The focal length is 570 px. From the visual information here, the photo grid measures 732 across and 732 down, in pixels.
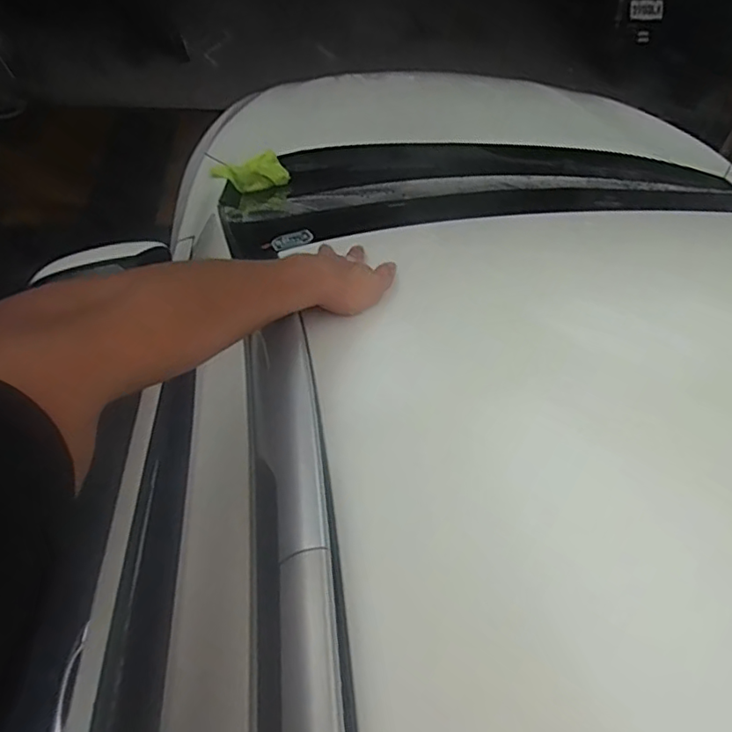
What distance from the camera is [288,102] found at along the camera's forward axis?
6.622 ft

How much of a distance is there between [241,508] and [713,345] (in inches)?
31.65

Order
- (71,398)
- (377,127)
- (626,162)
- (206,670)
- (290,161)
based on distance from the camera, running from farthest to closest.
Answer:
1. (377,127)
2. (626,162)
3. (290,161)
4. (206,670)
5. (71,398)

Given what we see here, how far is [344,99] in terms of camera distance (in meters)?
2.056

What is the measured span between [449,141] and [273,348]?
1.624 m

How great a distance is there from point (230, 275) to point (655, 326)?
0.753 metres

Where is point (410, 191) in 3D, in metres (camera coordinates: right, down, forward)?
(0.095, -0.372, 1.211)

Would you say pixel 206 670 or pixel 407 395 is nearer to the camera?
pixel 206 670

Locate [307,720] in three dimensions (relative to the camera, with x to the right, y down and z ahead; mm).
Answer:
(-29, 175, 281)

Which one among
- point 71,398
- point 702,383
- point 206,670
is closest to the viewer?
point 71,398

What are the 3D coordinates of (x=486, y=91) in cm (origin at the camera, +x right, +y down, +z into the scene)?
(42.7, -97.4, 201.9)

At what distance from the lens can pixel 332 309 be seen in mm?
520

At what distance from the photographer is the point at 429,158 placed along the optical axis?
5.939ft

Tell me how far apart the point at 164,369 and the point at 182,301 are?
0.139ft

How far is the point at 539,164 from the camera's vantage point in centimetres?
185.1

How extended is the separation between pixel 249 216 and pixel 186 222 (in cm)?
49.4

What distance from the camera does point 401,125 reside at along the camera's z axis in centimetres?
203.3

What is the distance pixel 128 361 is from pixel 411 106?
6.566ft

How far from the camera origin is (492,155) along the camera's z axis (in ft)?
6.179

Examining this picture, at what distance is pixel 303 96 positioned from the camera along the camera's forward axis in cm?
204.8

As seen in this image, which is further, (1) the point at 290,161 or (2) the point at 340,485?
(1) the point at 290,161

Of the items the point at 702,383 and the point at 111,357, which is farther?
the point at 702,383

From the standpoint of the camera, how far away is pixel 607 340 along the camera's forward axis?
3.015 ft
